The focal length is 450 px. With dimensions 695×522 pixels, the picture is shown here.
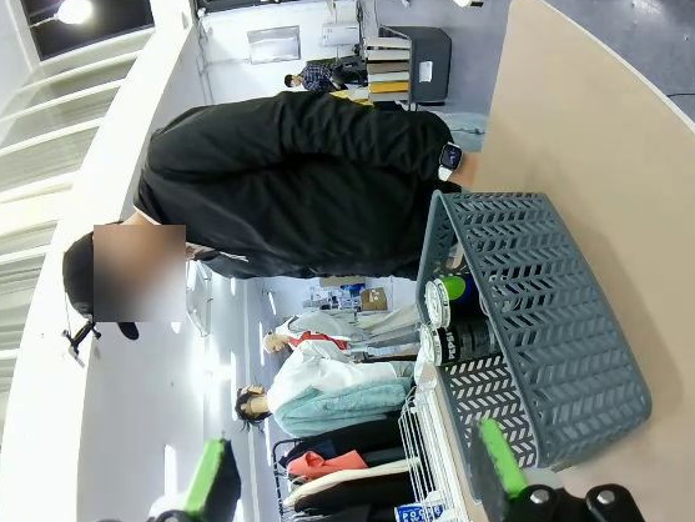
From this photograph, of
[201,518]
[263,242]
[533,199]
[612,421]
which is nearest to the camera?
[201,518]

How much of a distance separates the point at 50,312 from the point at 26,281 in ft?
2.588

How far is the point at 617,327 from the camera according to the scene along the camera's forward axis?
1.252ft

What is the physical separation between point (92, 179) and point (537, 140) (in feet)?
9.358

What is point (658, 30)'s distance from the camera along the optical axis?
0.911m

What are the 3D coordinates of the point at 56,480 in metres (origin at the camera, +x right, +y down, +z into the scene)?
(-1.291, 0.937, 1.524)

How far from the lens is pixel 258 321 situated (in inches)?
198.54

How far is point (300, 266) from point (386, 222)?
0.204 m

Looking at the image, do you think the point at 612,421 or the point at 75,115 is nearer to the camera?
the point at 612,421

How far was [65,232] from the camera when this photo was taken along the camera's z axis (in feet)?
7.655

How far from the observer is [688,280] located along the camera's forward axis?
284mm

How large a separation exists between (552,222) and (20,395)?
2303 millimetres

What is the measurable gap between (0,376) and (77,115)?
8.230ft

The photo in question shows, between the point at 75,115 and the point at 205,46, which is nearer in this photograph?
the point at 75,115

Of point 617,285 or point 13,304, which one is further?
point 13,304

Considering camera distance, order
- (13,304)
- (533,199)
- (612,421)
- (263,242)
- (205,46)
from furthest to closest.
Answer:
(205,46) > (13,304) > (263,242) > (533,199) > (612,421)

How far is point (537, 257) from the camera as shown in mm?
436

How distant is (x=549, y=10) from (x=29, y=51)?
5.339 m

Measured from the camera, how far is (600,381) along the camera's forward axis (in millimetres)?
345

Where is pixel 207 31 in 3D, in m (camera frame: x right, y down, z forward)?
(-1.548, -2.528, 4.387)

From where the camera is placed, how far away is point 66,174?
2.984 meters

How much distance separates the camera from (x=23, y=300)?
2.414 meters

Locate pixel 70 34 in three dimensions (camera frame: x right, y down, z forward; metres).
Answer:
(-3.114, -2.567, 3.947)
